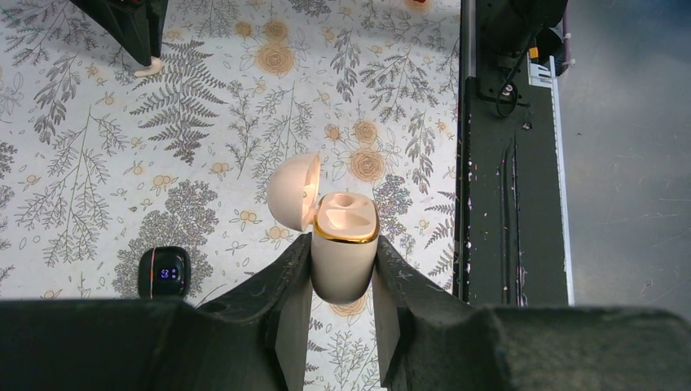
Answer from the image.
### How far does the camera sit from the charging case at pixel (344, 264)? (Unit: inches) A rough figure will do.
The camera is separated from the charging case at pixel (344, 264) by 4 in.

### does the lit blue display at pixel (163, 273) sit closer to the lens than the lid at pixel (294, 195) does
No

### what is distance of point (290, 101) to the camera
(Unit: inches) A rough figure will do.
The range from the camera to point (290, 101) is 16 in.

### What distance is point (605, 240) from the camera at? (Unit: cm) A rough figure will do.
The z-distance from the camera to point (605, 240) is 42 cm.

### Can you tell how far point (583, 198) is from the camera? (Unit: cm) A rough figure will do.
The depth of point (583, 198) is 43 cm.

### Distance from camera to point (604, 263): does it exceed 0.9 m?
No

